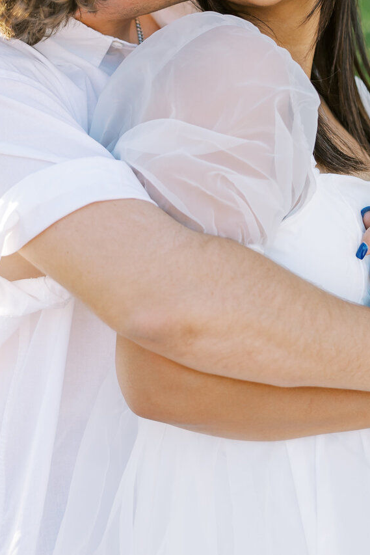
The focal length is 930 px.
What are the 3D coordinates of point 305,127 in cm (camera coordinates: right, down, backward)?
(15, -19, -117)

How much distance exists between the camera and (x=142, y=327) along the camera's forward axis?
1.02m

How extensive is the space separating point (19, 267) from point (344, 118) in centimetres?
87

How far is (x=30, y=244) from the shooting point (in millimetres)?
1056

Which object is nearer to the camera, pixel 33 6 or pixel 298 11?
pixel 33 6

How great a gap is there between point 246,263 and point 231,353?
0.10 metres

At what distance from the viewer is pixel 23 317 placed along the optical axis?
49.6 inches

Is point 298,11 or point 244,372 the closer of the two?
point 244,372

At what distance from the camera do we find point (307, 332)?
1.09 m

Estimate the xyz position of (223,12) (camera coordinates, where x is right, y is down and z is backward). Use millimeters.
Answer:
(72, -494, -1708)

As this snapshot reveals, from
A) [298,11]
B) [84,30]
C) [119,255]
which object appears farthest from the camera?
[298,11]

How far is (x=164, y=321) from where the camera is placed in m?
1.01

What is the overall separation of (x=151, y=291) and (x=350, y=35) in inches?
40.9

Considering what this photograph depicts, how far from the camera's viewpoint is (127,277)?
101 cm

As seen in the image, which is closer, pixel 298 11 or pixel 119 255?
pixel 119 255

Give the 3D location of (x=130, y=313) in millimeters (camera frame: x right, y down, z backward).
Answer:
(-58, 38, -1015)

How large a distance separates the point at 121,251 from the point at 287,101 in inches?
11.6

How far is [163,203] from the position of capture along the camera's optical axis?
1.10m

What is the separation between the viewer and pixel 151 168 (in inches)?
42.7

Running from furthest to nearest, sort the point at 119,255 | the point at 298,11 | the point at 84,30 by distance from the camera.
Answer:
the point at 298,11 > the point at 84,30 > the point at 119,255

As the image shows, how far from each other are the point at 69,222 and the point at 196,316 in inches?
6.8

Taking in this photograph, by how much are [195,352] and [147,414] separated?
0.45 feet

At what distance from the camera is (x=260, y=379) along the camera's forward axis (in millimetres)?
1090
